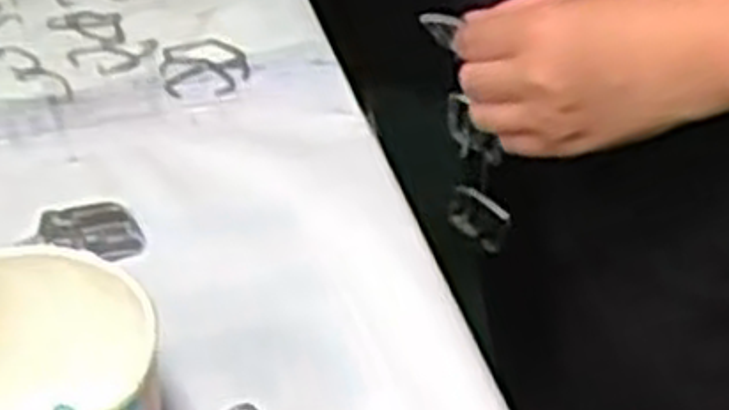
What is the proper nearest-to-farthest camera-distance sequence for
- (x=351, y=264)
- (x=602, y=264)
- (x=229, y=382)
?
(x=229, y=382)
(x=351, y=264)
(x=602, y=264)

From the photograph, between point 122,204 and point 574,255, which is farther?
point 574,255

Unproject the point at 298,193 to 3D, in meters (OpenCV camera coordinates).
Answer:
(-0.030, -0.005, 0.605)

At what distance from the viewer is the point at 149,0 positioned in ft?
2.432

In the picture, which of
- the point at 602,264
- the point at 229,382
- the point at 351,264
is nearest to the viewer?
the point at 229,382

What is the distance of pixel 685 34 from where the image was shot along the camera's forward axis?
1.770ft

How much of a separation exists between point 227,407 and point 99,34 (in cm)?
27.7

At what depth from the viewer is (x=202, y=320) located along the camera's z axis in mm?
550

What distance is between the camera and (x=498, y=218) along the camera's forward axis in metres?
0.688

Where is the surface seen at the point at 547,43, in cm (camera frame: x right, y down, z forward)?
(7.2, -6.4, 53.7)

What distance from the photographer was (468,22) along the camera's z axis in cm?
58.2

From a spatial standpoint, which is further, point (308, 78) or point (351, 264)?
point (308, 78)

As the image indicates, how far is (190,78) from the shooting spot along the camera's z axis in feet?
2.216

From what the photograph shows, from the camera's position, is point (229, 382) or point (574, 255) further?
point (574, 255)

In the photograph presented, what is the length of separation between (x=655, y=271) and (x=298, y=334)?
0.632 feet

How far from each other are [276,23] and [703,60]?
9.83 inches

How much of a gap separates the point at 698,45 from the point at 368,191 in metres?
0.156

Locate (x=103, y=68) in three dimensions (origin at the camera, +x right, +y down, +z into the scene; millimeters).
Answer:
(-133, -70, 691)

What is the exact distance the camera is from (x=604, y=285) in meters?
0.660

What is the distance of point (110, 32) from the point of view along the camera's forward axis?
716 mm

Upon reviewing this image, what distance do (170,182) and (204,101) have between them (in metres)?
0.057

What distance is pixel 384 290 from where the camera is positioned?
0.561m

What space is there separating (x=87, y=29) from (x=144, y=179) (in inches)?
5.34
